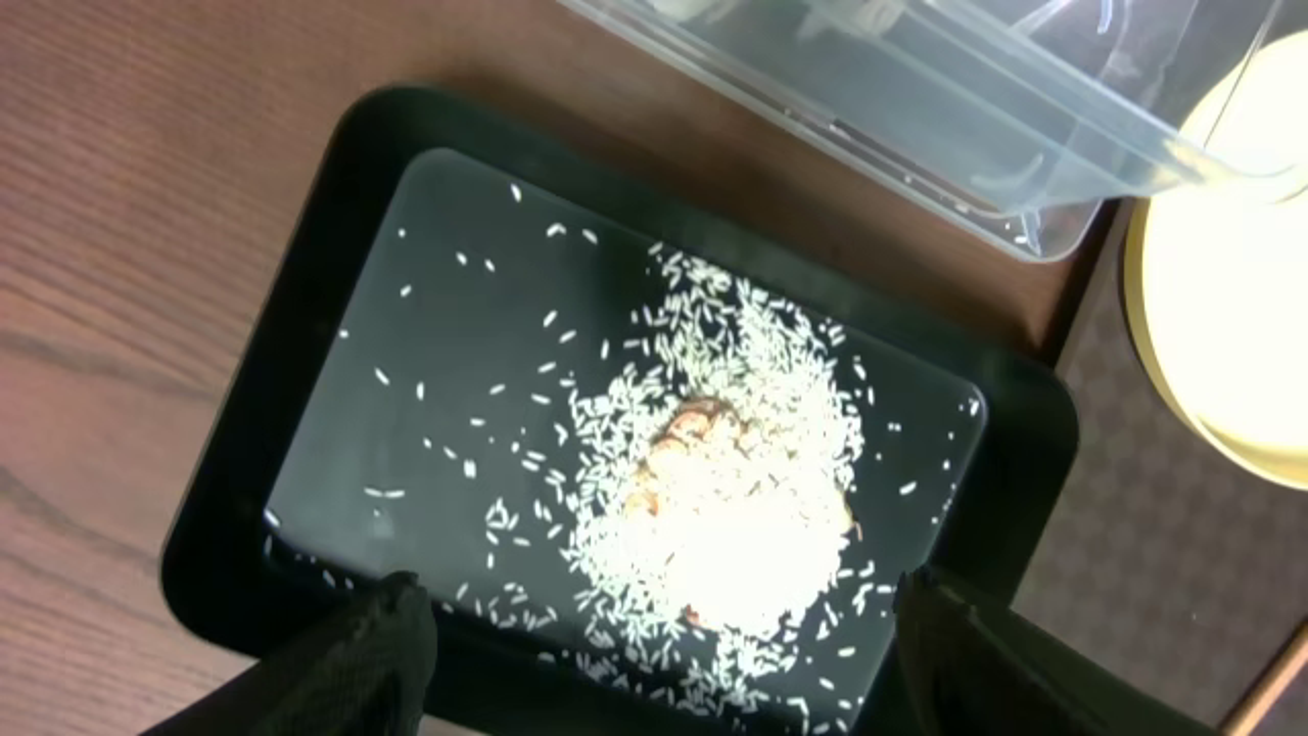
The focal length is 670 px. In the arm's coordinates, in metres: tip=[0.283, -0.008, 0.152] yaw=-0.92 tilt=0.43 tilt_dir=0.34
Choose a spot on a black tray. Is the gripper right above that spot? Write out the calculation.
Black tray: pixel (419, 152)
Spot straight below the gripper: (597, 438)
Offset right in the image ≈ -0.064 m
Offset up in the image ≈ 0.103 m
Image right, in the arm's axes = (cos(yaw), sin(yaw)) = (cos(-0.92), sin(-0.92)) = (0.606, -0.796)
Image up, in the arm's axes = (-sin(yaw), cos(yaw)) = (0.796, 0.606)
Move = offset right × image right + offset up × image up = -0.064 × (0.606, -0.796) + 0.103 × (0.796, 0.606) = (0.043, 0.113) m
Goal = tip + move = (0.283, -0.008) + (0.043, 0.113) = (0.326, 0.105) m
Length of the move = √(0.043² + 0.113²) = 0.121 m
Lined up (within 0.02 m)? 0.121 ≥ 0.02, so no
